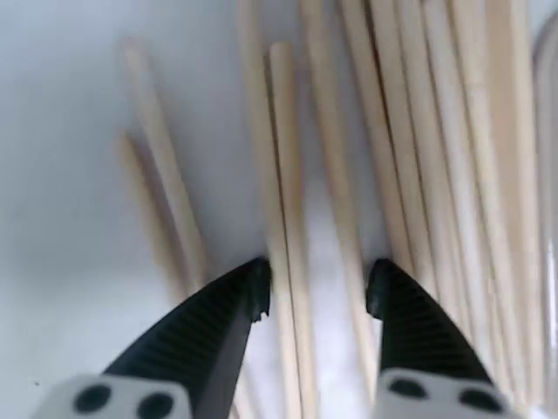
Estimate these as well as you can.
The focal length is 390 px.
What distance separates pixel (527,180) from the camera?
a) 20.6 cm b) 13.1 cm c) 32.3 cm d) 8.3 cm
b) 13.1 cm
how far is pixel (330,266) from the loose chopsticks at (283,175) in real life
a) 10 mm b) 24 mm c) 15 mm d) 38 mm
d) 38 mm
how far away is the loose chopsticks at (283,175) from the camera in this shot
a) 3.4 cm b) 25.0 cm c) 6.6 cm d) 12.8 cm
d) 12.8 cm
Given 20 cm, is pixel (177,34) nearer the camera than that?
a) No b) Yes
b) Yes
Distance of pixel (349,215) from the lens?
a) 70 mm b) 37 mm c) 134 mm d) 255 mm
c) 134 mm
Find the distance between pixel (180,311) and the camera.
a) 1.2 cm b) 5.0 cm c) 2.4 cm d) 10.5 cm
d) 10.5 cm
